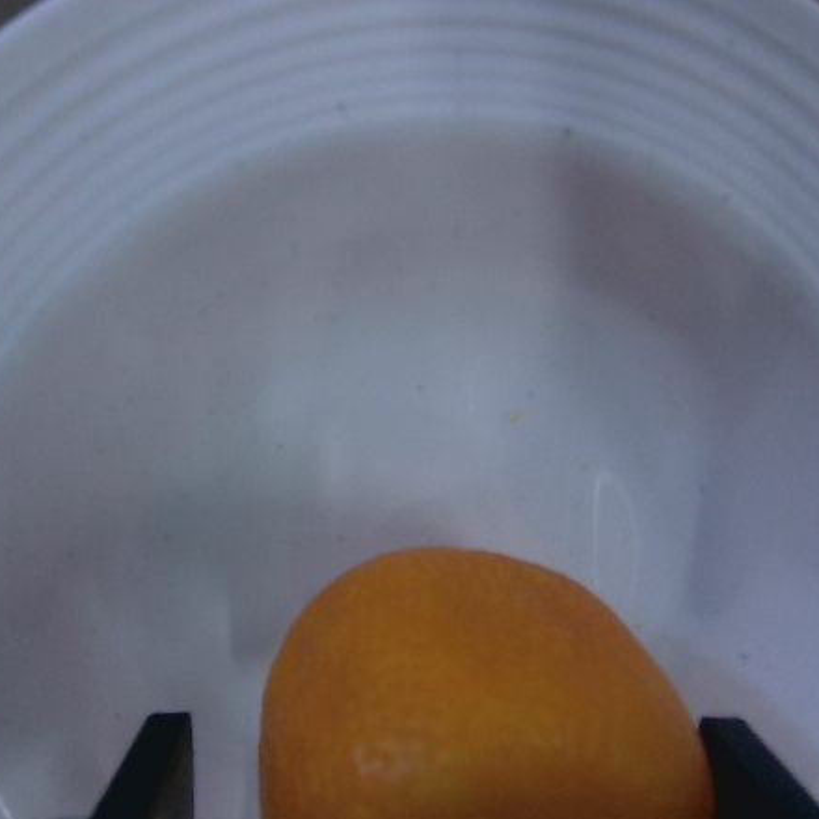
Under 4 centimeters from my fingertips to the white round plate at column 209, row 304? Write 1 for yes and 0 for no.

0

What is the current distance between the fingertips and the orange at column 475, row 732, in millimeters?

61 millimeters

